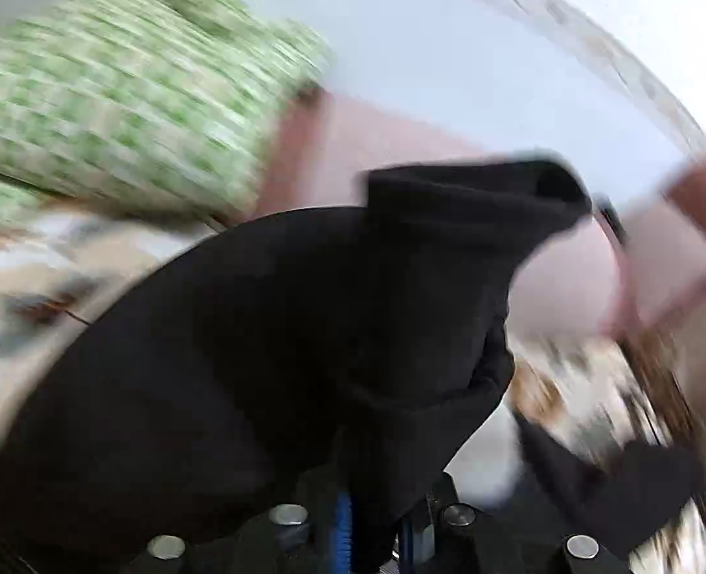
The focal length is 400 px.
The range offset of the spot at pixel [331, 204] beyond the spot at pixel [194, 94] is sixteen centimetres.
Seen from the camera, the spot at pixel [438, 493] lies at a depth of eight centimetres.
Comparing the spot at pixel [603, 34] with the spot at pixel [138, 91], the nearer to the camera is the spot at pixel [138, 91].
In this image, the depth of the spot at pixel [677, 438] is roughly fifty-six centimetres.
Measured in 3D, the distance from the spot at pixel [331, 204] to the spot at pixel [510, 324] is thirty-seven centimetres.
